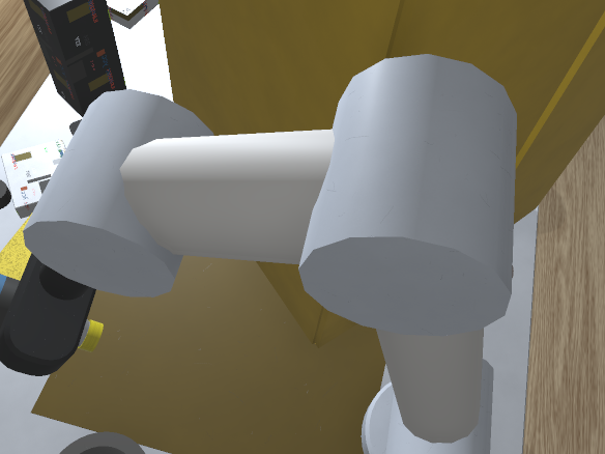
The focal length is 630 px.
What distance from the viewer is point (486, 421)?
0.606 metres

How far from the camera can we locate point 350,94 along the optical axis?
329 mm

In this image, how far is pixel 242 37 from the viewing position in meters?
0.527

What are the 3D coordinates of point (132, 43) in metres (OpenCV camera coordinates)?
(-0.269, -0.292, 1.005)

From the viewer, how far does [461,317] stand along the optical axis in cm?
30.9

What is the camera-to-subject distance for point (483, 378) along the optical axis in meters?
0.619

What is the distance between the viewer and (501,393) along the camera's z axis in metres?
0.760

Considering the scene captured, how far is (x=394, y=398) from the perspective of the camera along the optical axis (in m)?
0.640

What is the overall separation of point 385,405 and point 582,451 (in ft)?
2.781

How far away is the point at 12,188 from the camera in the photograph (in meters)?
0.825

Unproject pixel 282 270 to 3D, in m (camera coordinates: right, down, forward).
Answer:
(-0.023, 0.050, 0.738)

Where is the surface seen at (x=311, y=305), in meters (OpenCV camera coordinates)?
(0.010, 0.087, 0.703)

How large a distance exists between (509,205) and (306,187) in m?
0.101

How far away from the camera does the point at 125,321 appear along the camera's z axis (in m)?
0.771
